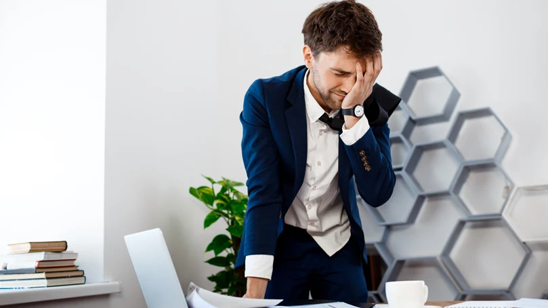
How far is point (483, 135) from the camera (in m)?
2.318
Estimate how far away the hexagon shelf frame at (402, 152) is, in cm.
246.1
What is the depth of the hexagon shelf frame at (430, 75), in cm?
244.1
